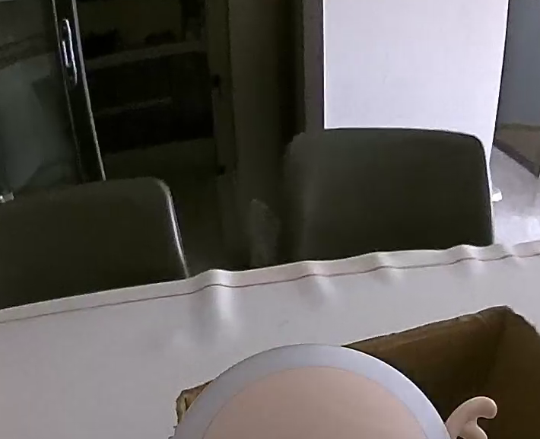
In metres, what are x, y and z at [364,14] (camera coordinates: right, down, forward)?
(0.259, -0.626, 1.284)

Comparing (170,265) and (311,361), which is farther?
(170,265)

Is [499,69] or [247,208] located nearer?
[499,69]

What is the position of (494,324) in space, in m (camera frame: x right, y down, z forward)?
(0.160, 0.069, 0.299)

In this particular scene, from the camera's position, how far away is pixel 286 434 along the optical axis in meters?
0.089

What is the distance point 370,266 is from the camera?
62.4cm

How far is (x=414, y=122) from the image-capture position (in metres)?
1.467

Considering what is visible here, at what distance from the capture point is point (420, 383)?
0.990 ft

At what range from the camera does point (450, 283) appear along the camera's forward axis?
1.913 feet

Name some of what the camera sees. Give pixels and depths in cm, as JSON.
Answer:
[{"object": "white table", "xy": [28, 361], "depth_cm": 50.7}]

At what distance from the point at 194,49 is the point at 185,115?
0.472 meters

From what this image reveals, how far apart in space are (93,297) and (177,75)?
270.4 cm

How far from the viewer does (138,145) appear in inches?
125.68

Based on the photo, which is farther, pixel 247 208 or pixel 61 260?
pixel 247 208

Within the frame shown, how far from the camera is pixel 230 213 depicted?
179.8 centimetres

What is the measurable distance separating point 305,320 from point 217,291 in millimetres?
128

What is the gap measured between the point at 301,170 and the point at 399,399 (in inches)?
28.27

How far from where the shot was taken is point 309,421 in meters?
0.091
